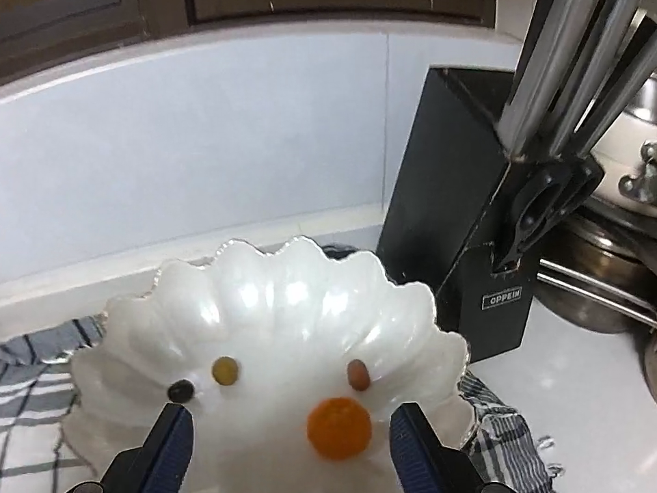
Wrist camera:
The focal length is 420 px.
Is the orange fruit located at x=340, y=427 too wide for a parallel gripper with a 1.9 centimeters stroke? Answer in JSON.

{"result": true}

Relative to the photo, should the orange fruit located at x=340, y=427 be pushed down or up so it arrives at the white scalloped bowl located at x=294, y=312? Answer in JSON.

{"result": "up"}

